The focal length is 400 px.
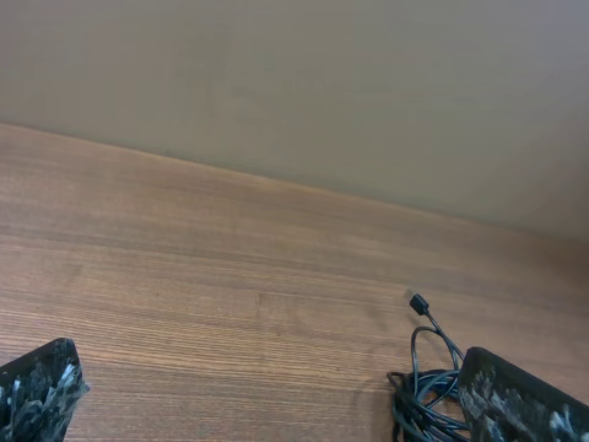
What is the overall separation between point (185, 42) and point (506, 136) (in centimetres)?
52.7

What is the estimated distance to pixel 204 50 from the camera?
0.536 meters

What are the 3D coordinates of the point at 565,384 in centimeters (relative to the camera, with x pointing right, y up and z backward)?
(27.0, -16.4, -40.7)

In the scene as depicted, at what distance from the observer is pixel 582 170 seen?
728mm

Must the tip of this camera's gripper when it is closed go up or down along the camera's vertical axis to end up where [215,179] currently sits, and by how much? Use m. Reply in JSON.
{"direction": "up", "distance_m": 0.093}

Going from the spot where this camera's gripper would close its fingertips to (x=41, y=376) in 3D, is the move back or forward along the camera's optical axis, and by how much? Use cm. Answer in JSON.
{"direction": "back", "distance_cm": 1.8}

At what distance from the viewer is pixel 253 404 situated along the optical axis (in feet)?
0.920

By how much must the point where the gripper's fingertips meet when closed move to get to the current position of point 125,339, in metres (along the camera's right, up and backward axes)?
(-0.122, -0.055, -0.198)

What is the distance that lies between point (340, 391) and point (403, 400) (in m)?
0.047

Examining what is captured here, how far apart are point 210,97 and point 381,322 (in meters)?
0.387

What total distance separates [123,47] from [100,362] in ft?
1.393

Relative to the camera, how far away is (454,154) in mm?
675

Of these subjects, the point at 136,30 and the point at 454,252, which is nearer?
the point at 136,30

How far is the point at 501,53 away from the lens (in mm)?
598

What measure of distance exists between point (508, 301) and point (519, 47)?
0.371 m

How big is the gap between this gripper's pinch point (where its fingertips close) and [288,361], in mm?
242

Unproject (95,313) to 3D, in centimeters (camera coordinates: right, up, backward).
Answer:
(-15.7, -7.3, -30.4)

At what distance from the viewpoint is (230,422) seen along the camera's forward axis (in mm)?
262

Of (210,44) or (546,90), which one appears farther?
(546,90)

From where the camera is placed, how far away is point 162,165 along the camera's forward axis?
56.2 cm

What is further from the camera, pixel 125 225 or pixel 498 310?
pixel 498 310

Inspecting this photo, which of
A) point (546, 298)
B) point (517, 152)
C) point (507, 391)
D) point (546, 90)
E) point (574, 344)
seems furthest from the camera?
point (517, 152)

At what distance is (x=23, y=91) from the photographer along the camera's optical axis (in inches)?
20.79

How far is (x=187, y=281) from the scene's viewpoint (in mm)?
368

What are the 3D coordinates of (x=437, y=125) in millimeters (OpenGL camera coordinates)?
(227, 152, -645)

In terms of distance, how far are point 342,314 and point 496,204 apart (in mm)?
489

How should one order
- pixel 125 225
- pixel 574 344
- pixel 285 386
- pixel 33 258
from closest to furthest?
pixel 285 386
pixel 33 258
pixel 125 225
pixel 574 344
